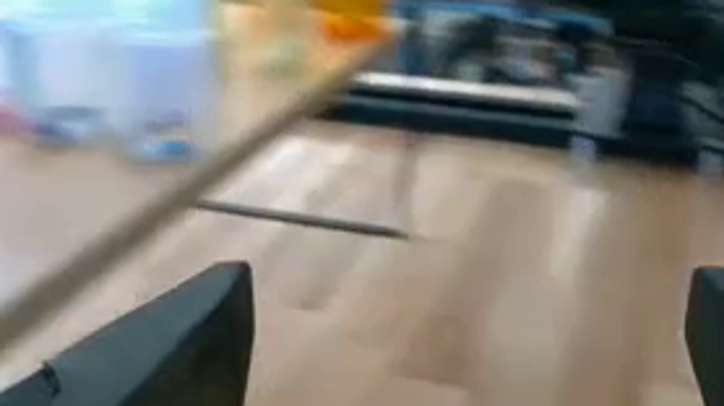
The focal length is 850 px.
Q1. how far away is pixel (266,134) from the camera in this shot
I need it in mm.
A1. 324

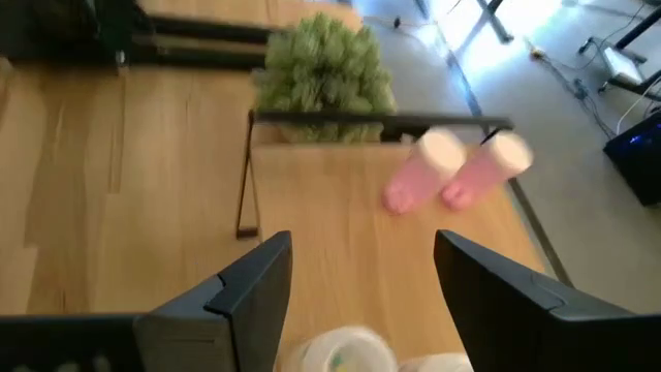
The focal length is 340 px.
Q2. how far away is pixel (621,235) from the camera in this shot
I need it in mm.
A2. 1794

